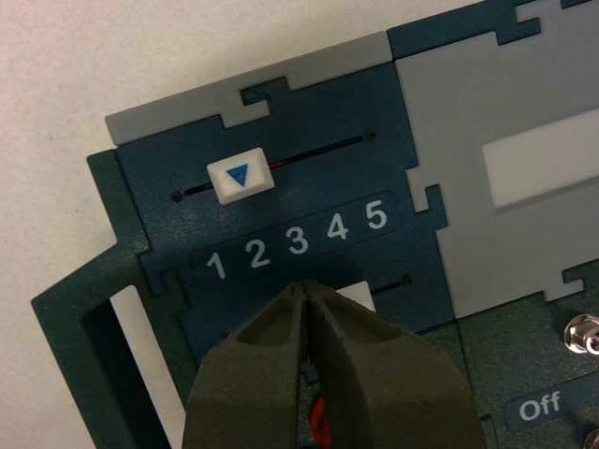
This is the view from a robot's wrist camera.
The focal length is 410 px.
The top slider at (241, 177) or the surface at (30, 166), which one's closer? the top slider at (241, 177)
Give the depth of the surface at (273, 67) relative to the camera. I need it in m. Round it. 0.14 metres
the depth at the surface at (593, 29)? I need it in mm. 148 millimetres
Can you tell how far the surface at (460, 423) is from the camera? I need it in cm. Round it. 7 centimetres
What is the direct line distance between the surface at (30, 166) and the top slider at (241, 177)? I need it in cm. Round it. 15 centimetres
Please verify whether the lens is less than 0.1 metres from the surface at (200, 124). nope
